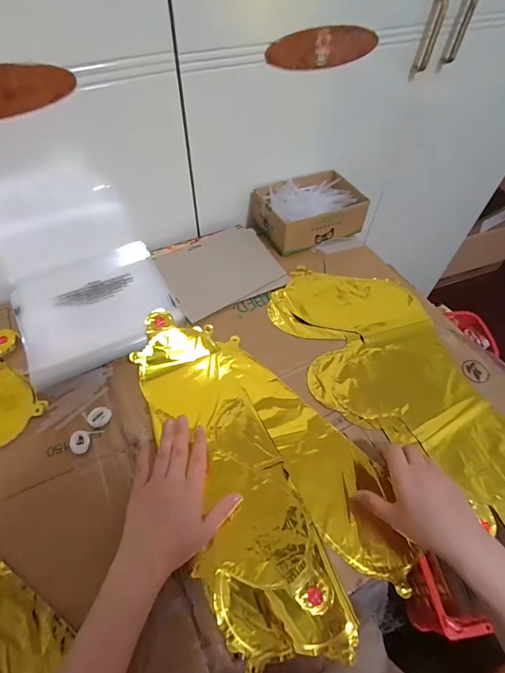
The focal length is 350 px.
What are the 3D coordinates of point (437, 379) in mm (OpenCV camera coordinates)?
(266, 62, 501)

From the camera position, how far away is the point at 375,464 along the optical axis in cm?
42.9

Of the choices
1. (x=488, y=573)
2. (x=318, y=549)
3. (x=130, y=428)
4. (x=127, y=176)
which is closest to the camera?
(x=488, y=573)

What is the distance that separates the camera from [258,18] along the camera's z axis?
617 mm

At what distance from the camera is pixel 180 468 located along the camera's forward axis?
37.7cm

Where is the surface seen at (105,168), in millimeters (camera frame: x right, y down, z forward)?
(-228, -260, 539)

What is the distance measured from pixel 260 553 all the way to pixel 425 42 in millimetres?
815

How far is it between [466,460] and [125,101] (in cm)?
66.4

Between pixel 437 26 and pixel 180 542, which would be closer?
pixel 180 542

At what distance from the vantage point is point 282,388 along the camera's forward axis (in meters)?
0.487

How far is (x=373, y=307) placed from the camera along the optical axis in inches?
22.62

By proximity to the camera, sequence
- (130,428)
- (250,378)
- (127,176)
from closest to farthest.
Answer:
(130,428), (250,378), (127,176)

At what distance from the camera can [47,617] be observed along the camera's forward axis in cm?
33.6

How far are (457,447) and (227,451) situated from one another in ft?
0.972

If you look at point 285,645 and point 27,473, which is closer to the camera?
point 285,645

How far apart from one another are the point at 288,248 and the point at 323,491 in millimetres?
407

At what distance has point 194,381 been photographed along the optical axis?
1.598 ft

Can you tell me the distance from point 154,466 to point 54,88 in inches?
18.47

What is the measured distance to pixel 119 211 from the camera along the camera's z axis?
0.591 m

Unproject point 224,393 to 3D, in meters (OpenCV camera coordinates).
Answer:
(-0.038, 0.078, 0.476)

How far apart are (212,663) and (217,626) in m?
0.029

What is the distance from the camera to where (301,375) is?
503mm
